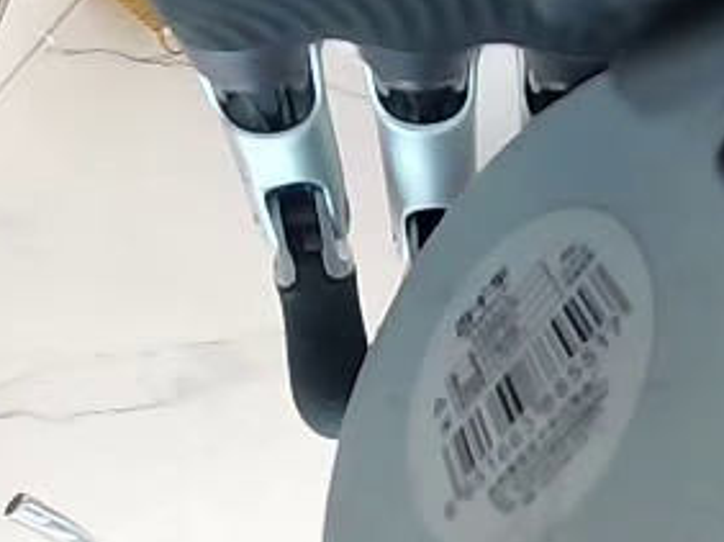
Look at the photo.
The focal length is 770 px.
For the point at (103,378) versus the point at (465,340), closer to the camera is the point at (465,340).
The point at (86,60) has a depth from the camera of 26.4 inches.
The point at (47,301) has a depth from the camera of 24.6 inches.
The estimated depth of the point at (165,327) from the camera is 25.4 inches.
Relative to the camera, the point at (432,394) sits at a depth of 3.8 inches.
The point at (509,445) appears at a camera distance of 3.2 inches.
